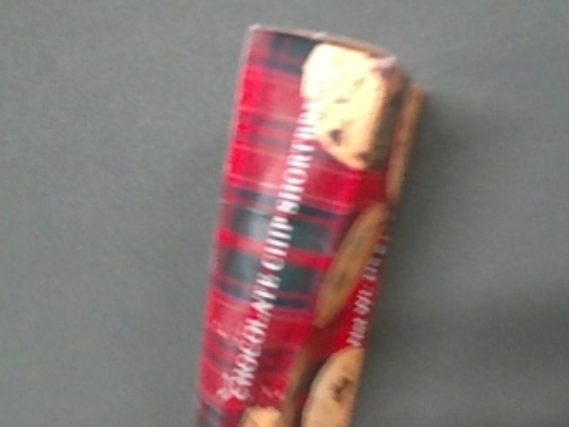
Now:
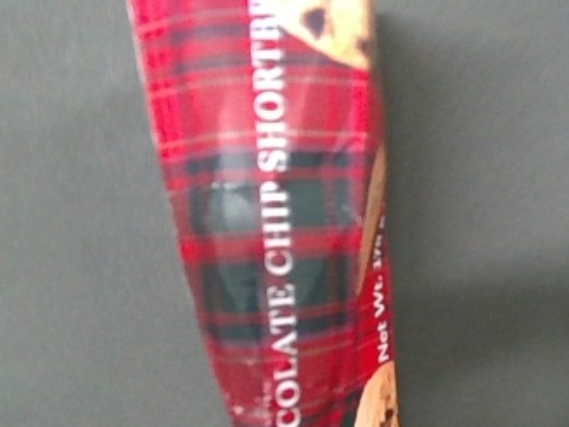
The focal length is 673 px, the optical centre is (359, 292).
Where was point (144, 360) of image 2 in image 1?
[171, 324]
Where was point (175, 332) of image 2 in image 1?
[193, 302]
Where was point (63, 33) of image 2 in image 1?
[103, 79]
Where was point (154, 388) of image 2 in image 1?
[179, 346]
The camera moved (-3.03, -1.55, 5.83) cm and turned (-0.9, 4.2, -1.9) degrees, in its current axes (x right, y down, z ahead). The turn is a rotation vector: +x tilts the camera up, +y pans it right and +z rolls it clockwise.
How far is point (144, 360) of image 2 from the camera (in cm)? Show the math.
Match in image 1: (171, 324)
Lens distortion: small
With the camera's turn undone = (171, 324) rotated by (0.9, -4.2, 1.9) degrees = (116, 307)
Parallax in y = 307 - 360 = -53 px
Pixels from centre = 307 - 292 = 15 px
Depth = (focal length × move down - pixels from centre × move ahead) / parallax = (673 × (-1.55) - 15 × 5.83) / (-53) = (-1043.15 - 87.45) / (-53) = -1130.6 / (-53) = 21.3 cm
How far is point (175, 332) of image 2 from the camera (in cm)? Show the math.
Match in image 1: (193, 302)
Lens distortion: small
With the camera's turn undone = (193, 302) rotated by (0.9, -4.2, 1.9) degrees = (140, 285)
Parallax in y = 285 - 332 = -47 px
Pixels from centre = 285 - 292 = -7 px
Depth = (focal length × move down - pixels from centre × move ahead) / parallax = (673 × (-1.55) - (-7) × 5.83) / (-47) = (-1043.15 - (-40.81)) / (-47) = -1002.34 / (-47) = 21.3 cm
